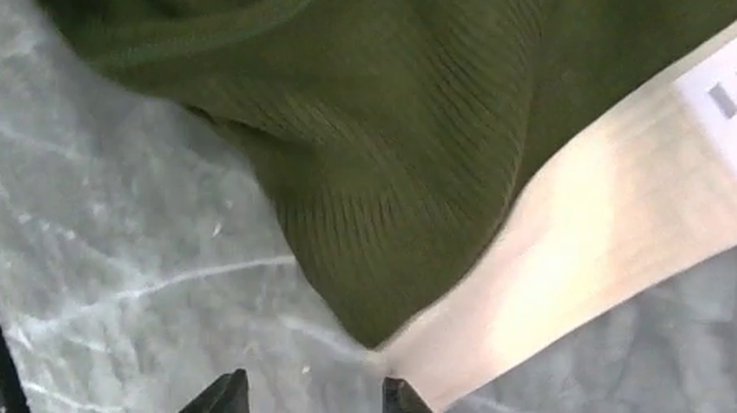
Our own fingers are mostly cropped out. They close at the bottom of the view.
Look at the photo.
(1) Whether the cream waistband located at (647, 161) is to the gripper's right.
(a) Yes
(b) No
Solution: (a)
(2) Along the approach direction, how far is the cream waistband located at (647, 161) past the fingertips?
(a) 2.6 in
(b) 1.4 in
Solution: (b)
